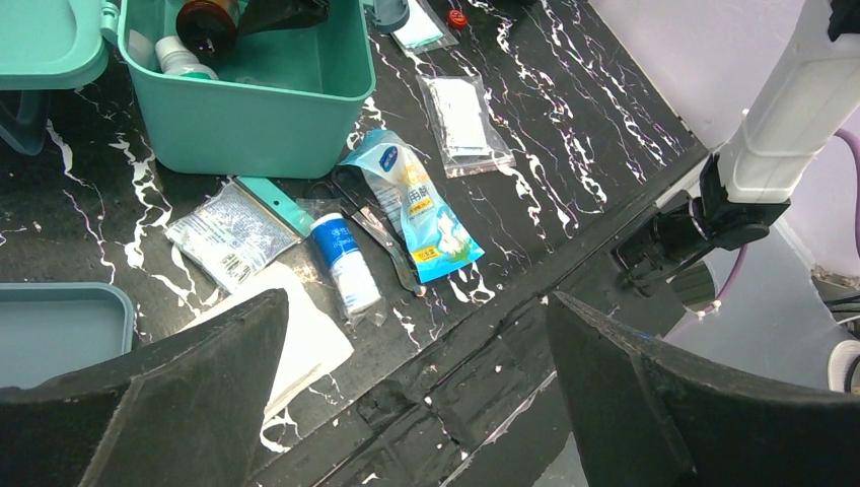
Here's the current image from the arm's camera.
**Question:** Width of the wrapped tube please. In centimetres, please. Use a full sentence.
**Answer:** In reality, the wrapped tube is 3.3 cm wide.

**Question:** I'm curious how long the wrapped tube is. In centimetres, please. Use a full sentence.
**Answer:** The physical length of the wrapped tube comes to roughly 8.6 cm.

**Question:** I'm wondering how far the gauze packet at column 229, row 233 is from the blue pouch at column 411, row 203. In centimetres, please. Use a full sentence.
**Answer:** The distance separating the blue pouch and the gauze packet is roughly 15.5 cm.

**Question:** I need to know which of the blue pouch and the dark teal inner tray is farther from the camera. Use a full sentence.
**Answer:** Between the blue pouch and the dark teal inner tray, the more distant from the lens is the blue pouch.

